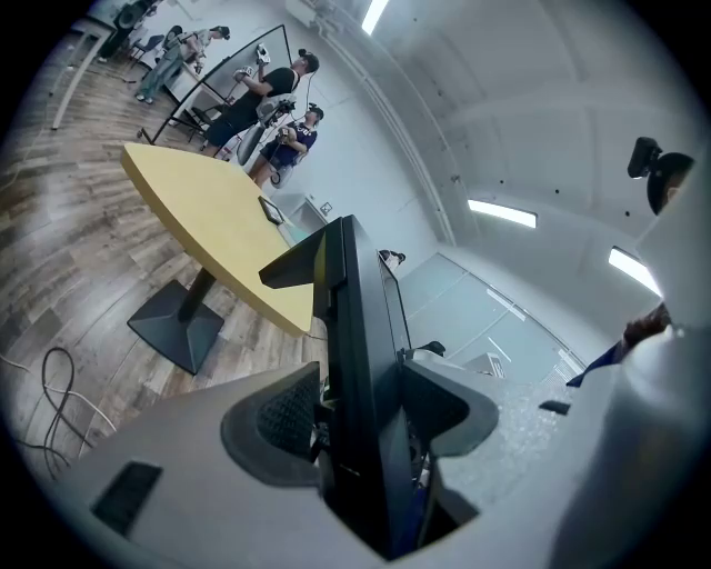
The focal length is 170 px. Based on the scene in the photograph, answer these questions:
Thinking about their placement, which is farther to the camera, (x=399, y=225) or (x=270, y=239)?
(x=399, y=225)

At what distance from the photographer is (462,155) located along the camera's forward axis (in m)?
2.50

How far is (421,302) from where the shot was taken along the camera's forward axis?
3265 millimetres

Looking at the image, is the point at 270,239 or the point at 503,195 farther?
the point at 503,195

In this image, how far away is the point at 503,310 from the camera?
7.052ft

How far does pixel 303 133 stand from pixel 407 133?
5.931 feet

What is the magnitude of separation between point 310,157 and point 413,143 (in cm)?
184.4

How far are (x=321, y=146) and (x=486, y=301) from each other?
398.2 cm

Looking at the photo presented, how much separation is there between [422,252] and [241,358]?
419.6 cm

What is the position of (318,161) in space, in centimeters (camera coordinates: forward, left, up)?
(264.3, 70.4, 219.8)

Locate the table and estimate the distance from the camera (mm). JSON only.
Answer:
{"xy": [206, 217], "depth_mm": 277}

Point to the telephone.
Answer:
[362,378]

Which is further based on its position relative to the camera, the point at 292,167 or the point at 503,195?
the point at 503,195

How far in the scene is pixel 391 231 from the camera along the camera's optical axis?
12.046 feet

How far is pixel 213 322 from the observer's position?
791 mm

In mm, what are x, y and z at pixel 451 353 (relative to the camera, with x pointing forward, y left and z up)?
(2258, -1453, -1110)

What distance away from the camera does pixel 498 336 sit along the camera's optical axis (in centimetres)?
199.1

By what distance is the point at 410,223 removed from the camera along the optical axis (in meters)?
3.69

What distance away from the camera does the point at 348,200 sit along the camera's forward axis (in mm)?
3141
